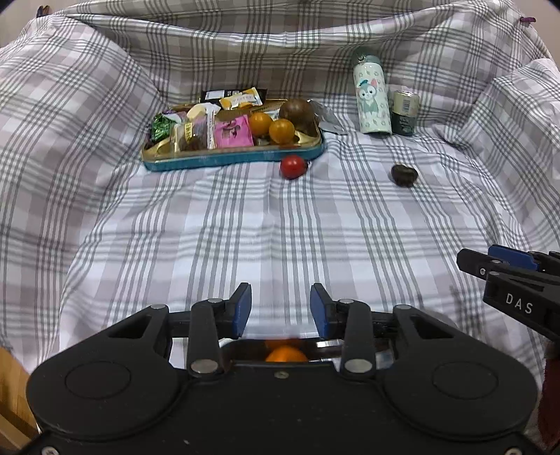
Q: Now find how far the dark green can near (404, 113) is from the orange near (285, 354). In cm, please. Just the number.
A: 49.4
Q: What is the depth value of the teal tray near (231, 158) (cm)? Just the number.
A: 38.7
Q: Report the depth value at the orange near (285, 354). In cm, please. Just the number.
A: 20.3
Q: Next, the distance between the teal tray near (231, 158) and the dark fruit near (404, 174). In cm, please. Just the number.
A: 26.6
Q: Checking: how far is the spot at (208, 274) from my camera right now (cm)? Just the number.
A: 26.5
Q: Estimate the true distance between the spot at (411, 303) and the spot at (182, 160). In cm, please. Just the number.
A: 37.2
Q: Need depth of the red tomato near (292, 166) from the camera. In cm, please. Just the number.
A: 36.2
Q: Length of the straight line joining the spot at (208, 274) and the brown round fruit near (296, 111) (cm)? Just the number.
A: 29.8
